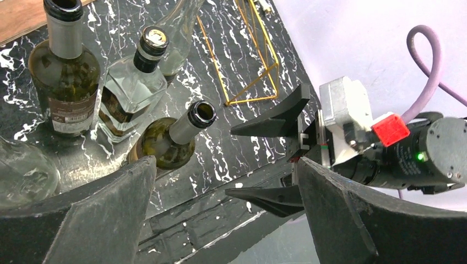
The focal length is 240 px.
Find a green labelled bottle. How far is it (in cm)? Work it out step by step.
Position in the image: (166, 141)
Edge pixels: (153, 121), (194, 150)
Apparent size = sqrt((194 - 153)^2 + (150 - 121)^2) = 50 px
Real size: about 6.6 cm
Depth = focal length * real size / apparent size = 240 * 6.6 / 50 = 31.7 cm
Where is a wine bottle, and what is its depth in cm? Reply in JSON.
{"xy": [64, 63], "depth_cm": 26.0}
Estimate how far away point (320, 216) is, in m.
0.115
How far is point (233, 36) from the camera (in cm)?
74.3
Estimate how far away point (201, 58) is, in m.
0.648
